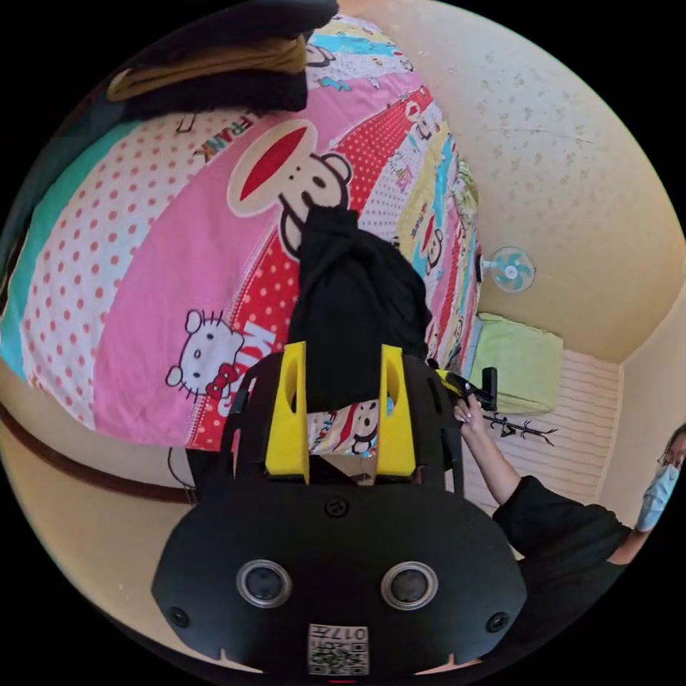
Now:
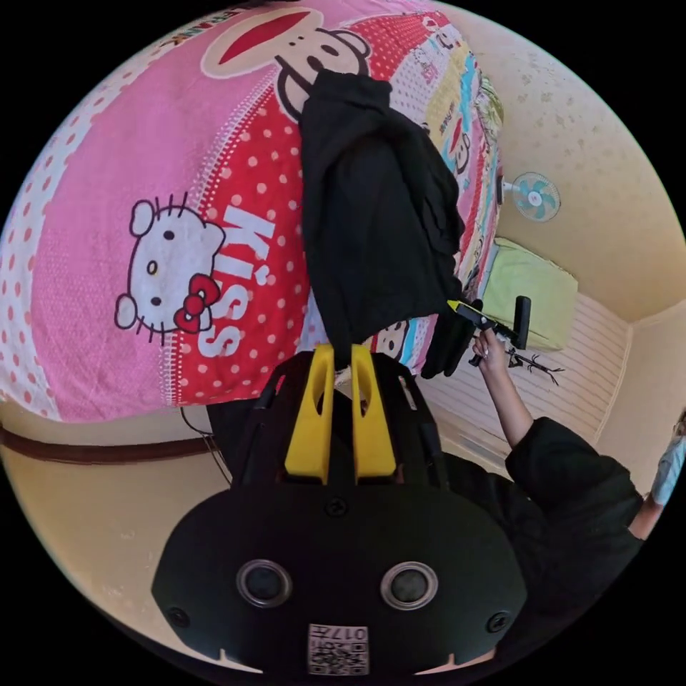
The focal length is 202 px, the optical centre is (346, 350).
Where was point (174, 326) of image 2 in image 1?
[204, 392]
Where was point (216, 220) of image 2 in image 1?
[239, 330]
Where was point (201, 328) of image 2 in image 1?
[222, 396]
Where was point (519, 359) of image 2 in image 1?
[511, 427]
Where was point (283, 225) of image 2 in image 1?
[281, 335]
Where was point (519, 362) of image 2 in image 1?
[511, 430]
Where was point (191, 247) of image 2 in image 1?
[222, 346]
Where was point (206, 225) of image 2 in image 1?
[233, 333]
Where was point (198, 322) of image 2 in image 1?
[221, 392]
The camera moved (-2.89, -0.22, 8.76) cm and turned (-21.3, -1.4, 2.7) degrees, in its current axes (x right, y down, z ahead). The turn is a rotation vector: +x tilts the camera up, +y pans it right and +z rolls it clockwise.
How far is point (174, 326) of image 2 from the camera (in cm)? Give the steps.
Same point in image 1: (204, 392)
Lens distortion: too large to triangulate
Depth by eye: about 11.4 cm
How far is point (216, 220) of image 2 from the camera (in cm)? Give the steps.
Same point in image 1: (239, 330)
Lens distortion: too large to triangulate
Depth by eye: about 10.8 cm
